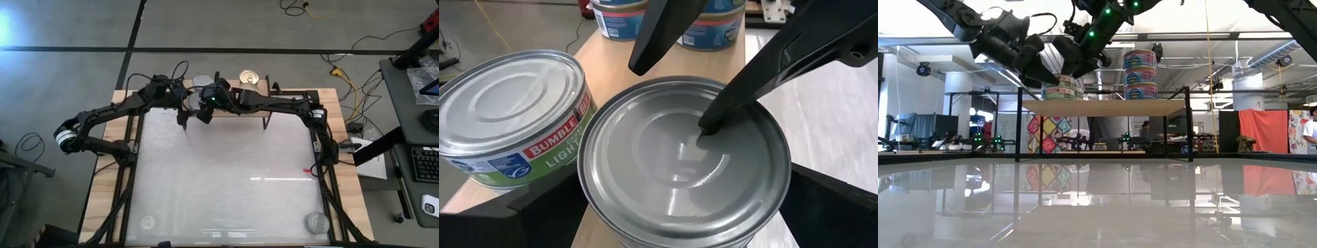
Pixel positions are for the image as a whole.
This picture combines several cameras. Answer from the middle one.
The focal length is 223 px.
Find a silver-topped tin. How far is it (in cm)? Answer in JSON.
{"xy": [678, 151], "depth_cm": 9.8}
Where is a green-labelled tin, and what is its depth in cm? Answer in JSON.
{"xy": [511, 112], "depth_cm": 11.5}
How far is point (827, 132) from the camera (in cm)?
34.3
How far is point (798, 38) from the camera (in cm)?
8.5
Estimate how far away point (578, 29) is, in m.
2.432
